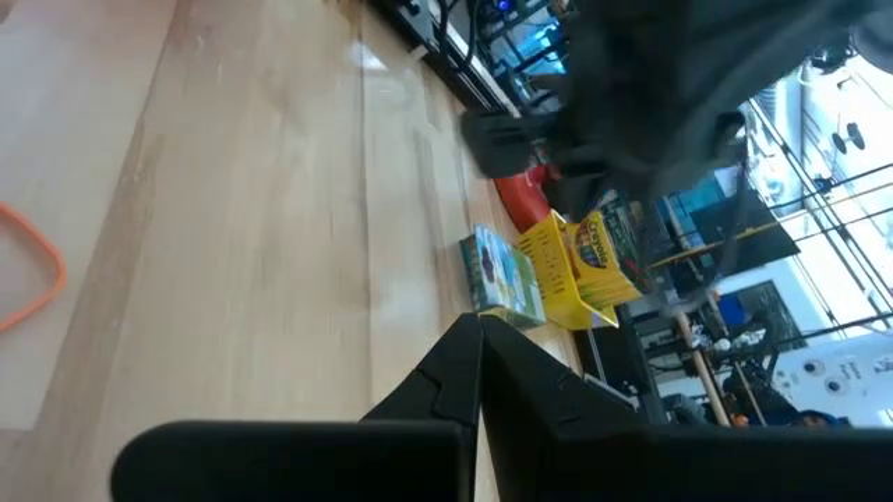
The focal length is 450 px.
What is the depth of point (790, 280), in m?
3.308
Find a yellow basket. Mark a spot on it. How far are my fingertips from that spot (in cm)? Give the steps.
Where the fingertips would meet: pixel (487, 331), depth ≈ 10.9 cm
Yellow basket: pixel (572, 313), depth ≈ 49.0 cm
Ahead = object depth - fingertip depth = 49.0 - 10.9 = 38.1 cm
Right of the fingertips ≈ 13.0 cm
Down from the fingertips ≈ 4.5 cm
Straight-line distance = √(ahead² + right² + down²) = √(38.1² + 13.0² + 4.5²) = 40.5 cm
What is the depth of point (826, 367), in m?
3.090
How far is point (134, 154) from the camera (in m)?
0.179
